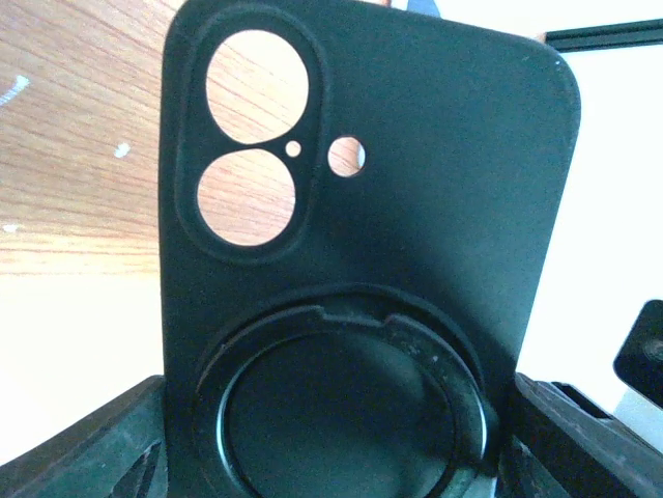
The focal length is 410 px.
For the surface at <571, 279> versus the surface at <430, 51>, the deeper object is the surface at <571, 279>.
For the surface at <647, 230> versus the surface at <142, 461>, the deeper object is the surface at <647, 230>.
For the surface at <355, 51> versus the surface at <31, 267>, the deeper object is the surface at <31, 267>.
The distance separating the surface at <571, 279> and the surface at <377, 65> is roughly 75.7cm.
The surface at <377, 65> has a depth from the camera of 7.1cm.
